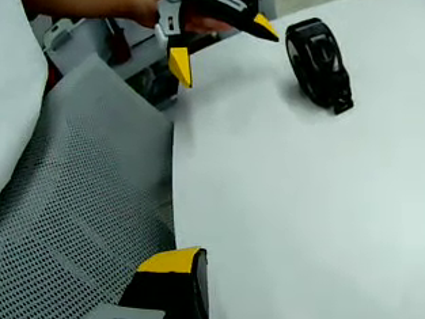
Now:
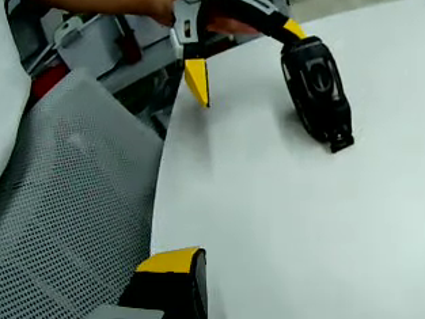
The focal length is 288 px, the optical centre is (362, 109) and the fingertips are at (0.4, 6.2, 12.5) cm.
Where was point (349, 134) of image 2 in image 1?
[349, 98]
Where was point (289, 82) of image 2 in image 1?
[294, 56]
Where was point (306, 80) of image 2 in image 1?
[311, 53]
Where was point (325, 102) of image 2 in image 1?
[327, 72]
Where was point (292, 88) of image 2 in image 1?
[297, 62]
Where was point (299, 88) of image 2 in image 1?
[305, 61]
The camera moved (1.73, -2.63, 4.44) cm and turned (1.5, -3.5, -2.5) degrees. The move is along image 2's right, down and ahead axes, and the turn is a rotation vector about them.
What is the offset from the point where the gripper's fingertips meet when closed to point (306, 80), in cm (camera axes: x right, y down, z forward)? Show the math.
In image 1: (311, 53)
Lens distortion: small
Corrected for the turn = (311, 53) rotated by (-1.5, 3.5, 2.5) degrees = (331, 59)
Disparity in x = 331 − 306 = 25 px
Pixels from centre = 331 − 362 = -31 px
Depth = (focal length × move right − pixels from centre × move ahead) / disparity = (288 × 1.73 − (-31) × 4.44) / 25 = (498.24 − (-137.64)) / 25 = 635.88 / 25 = 25.4 cm
Right of the camera ≈ -5.1 cm
Down from the camera ≈ -2.6 cm
Offset = (right, down, depth) − fingertips = (-5.1, -2.6, 25.4) − (0.4, 6.2, 12.5) = (-5.5, -8.8, 12.9) cm
Between the fingers? no
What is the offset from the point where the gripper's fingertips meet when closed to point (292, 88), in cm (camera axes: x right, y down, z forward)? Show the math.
In image 1: (297, 62)
Lens distortion: small
Corrected for the turn = (297, 62) rotated by (-1.5, 3.5, 2.5) degrees = (317, 68)
Disparity in x = 317 − 292 = 25 px
Pixels from centre = 317 − 362 = -45 px
Depth = (focal length × move right − pixels from centre × move ahead) / disparity = (288 × 1.73 − (-45) × 4.44) / 25 = (498.24 − (-199.8)) / 25 = 698.04 / 25 = 27.9 cm
Right of the camera ≈ -7.0 cm
Down from the camera ≈ -2.1 cm
Offset = (right, down, depth) − fingertips = (-7.0, -2.1, 27.9) − (0.4, 6.2, 12.5) = (-7.4, -8.3, 15.4) cm
Between the fingers? no
